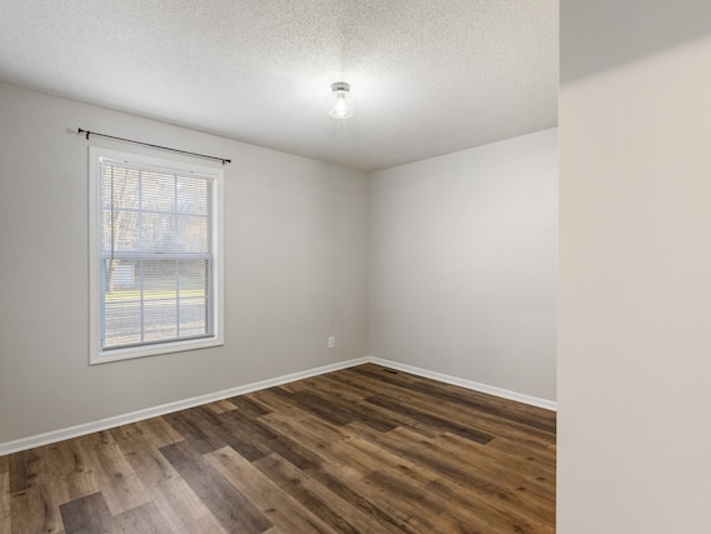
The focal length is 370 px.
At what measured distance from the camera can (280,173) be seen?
4207 millimetres

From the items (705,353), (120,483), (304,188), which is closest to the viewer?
(705,353)

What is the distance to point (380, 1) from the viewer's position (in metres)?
1.77

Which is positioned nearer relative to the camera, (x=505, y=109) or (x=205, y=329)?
(x=505, y=109)

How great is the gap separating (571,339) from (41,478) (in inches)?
121

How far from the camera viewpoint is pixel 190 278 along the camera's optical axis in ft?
11.9

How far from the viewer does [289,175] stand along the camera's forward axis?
4.28 meters

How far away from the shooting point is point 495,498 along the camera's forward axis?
2109mm

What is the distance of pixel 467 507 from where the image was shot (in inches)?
80.2

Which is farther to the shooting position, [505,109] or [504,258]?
[504,258]

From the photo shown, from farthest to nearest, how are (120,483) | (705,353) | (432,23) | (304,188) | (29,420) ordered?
(304,188) → (29,420) → (120,483) → (432,23) → (705,353)

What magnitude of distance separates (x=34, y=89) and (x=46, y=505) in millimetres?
2721

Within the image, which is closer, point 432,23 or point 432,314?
point 432,23

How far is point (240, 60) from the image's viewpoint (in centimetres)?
230

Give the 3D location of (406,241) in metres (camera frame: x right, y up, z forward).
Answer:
(0.64, 0.31, 4.65)

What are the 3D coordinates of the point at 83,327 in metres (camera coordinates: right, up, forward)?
(-2.11, -0.47, 2.96)

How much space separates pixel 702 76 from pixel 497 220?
10.1 ft

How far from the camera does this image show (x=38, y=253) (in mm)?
2773

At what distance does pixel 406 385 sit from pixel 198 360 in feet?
7.10

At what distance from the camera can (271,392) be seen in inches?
154

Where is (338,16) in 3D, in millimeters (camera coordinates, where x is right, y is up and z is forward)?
(-86, 1254, 1880)

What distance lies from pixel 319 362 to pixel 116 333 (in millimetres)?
2171

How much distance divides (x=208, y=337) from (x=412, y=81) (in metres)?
2.92
